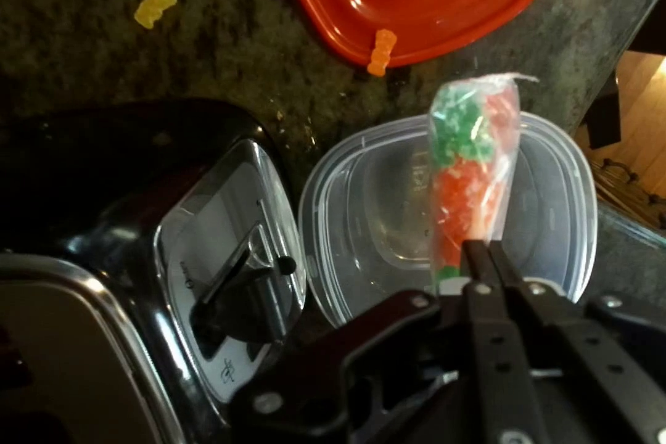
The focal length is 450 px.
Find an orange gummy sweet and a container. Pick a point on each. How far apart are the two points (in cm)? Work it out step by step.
Orange gummy sweet: pixel (381, 52), depth ≈ 28.3 cm
Container: pixel (551, 203), depth ≈ 27.3 cm
Gap across the image ≈ 14.0 cm
Depth gap = 28.3 - 27.3 = 1.0 cm
Straight-line distance = √(gap across the image² + depth gap²) = √(14.0² + 1.0²) = 14.0 cm
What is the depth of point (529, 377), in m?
0.085
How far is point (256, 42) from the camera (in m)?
0.296
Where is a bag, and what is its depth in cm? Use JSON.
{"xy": [468, 166], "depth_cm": 16.7}
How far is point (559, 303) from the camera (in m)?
0.121
